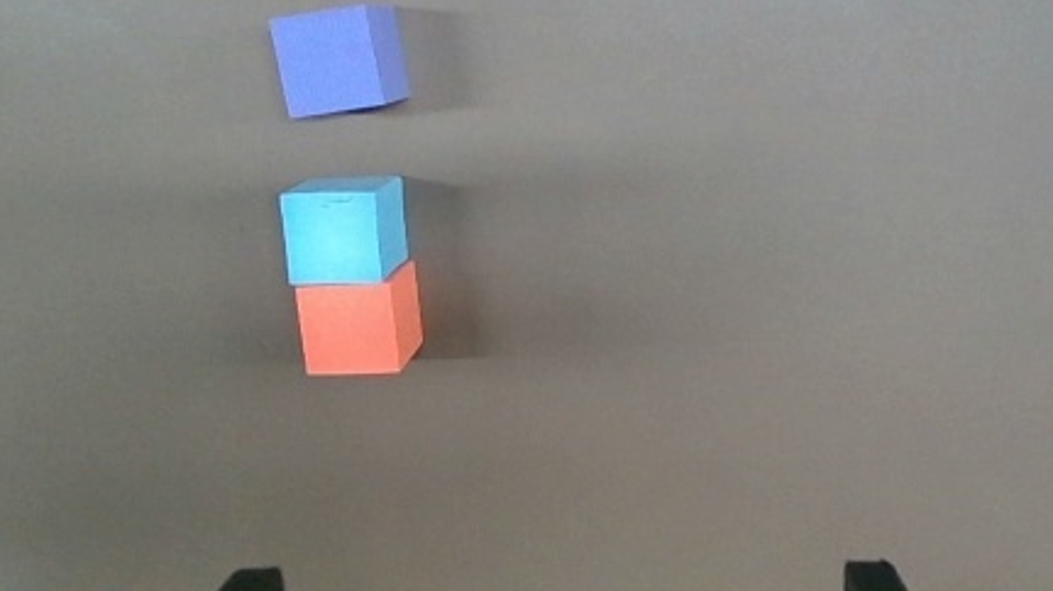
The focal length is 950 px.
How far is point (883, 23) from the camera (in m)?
0.603
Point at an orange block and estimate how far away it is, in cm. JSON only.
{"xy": [360, 328], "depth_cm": 60.3}
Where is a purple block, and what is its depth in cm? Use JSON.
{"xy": [338, 54], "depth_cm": 56.3}
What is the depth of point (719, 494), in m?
0.688
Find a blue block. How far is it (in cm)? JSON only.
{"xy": [343, 225], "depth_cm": 58.9}
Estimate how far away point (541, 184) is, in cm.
63.8
